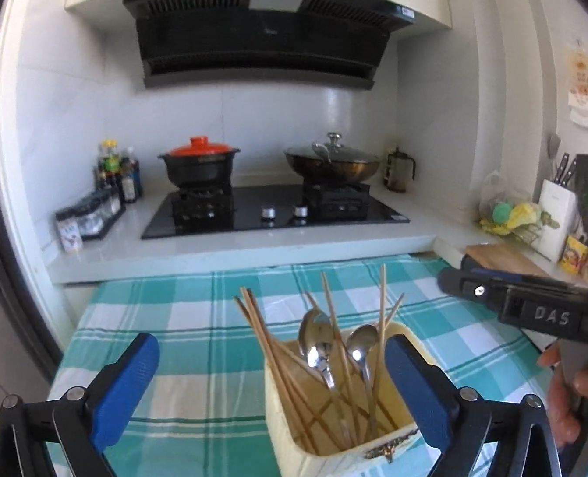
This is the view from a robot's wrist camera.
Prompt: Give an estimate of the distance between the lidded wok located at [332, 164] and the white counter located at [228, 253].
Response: Around 37.9cm, point to point.

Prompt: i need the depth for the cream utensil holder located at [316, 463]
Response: Roughly 14.6cm.

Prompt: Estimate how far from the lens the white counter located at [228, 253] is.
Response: Maybe 56.2cm.

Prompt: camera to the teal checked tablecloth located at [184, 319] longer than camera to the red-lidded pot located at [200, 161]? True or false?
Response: False.

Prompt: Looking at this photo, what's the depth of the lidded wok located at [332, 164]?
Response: I'd estimate 72.8cm.

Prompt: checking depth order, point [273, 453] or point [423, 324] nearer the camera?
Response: That's point [273, 453].

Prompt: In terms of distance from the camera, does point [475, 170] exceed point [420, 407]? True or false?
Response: True.

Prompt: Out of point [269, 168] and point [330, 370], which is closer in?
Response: Point [330, 370] is the nearer one.

